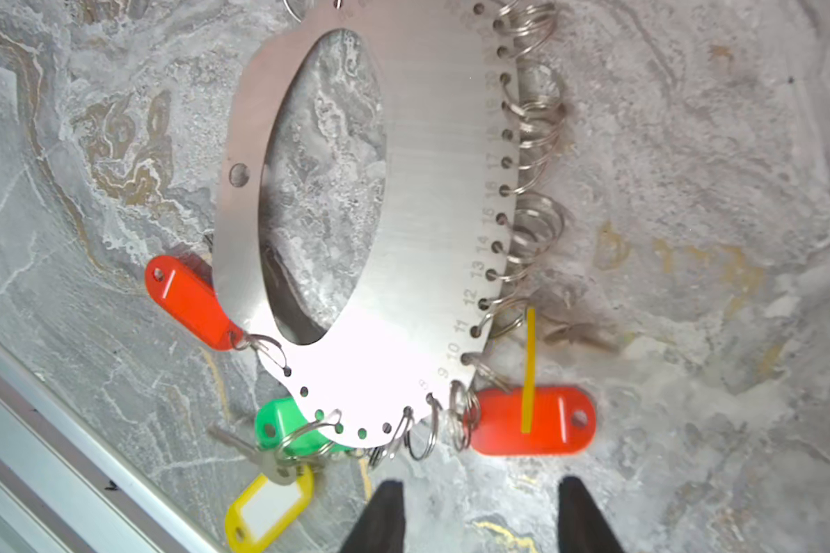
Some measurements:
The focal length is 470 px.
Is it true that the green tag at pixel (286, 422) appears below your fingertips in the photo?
No.
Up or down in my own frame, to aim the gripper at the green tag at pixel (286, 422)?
In gripper coordinates, pointing straight at the green tag at pixel (286, 422) requires the gripper to move down.
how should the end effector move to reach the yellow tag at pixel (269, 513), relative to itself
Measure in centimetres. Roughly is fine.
8 centimetres left, 9 centimetres down and 6 centimetres forward in the gripper frame.
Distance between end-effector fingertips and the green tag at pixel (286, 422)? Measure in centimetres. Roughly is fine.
Something like 12 centimetres.
